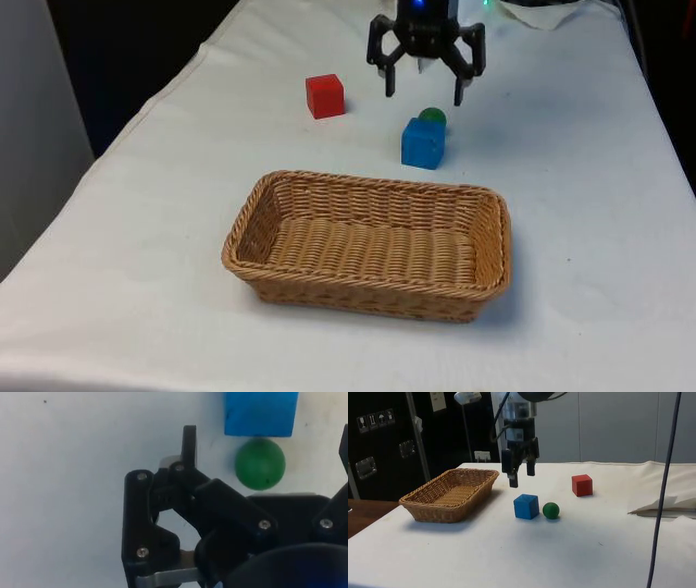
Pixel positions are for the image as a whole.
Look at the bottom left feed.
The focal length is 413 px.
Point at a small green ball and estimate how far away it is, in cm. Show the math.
Position in the image: (260, 463)
Edges: (234, 464), (285, 464)
Size in pixels = 285 - 234 = 51 px
Actual size ≈ 4.2 cm
Depth = focal length * actual size / size in pixels = 413 * 4.2 / 51 = 34.0 cm
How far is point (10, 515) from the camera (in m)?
0.416
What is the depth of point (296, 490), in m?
0.396
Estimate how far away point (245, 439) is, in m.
0.359
